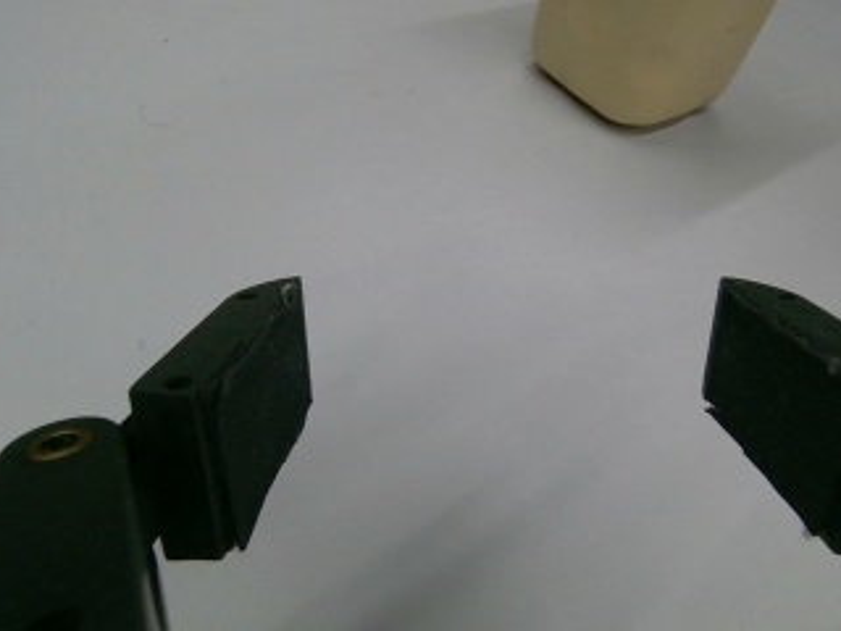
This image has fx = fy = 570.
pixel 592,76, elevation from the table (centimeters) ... 2.0
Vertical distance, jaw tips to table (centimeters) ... 6.4
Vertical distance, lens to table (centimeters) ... 14.2
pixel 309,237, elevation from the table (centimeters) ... 0.0
